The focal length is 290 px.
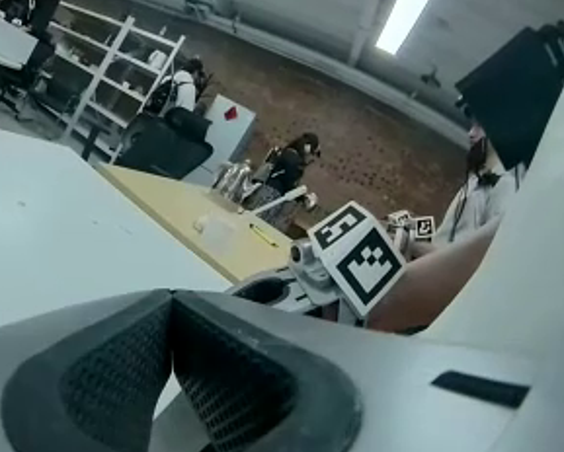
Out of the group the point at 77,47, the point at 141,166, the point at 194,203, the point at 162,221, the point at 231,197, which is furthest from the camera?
the point at 77,47

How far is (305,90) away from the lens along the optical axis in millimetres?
3719

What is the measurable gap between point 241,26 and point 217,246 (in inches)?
148.00

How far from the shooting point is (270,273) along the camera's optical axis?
35.3 centimetres

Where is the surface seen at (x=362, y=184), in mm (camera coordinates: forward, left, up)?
(3865, -1004, 494)

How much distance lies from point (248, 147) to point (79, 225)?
3.471 metres

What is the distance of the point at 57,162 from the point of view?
485 millimetres

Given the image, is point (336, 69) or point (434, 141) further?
point (434, 141)

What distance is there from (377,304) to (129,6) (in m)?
5.151

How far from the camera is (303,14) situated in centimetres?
306.0

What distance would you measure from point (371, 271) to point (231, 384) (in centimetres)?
21.8

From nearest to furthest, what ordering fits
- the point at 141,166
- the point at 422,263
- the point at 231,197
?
the point at 422,263 < the point at 231,197 < the point at 141,166

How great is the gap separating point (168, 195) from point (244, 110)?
262.3cm

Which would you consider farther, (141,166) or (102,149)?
(102,149)

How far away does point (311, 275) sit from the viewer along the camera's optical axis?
306 millimetres

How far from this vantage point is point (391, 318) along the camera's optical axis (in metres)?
0.318

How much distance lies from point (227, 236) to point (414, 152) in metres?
3.793

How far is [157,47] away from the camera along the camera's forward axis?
10.735 ft

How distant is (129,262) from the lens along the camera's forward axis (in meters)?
0.397

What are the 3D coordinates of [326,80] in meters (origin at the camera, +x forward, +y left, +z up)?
(3.741, -0.685, 1.852)

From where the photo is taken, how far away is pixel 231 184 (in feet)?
4.278

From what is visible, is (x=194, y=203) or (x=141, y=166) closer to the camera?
(x=194, y=203)

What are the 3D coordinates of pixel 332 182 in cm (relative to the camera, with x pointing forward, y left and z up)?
(382.5, -63.6, 52.7)
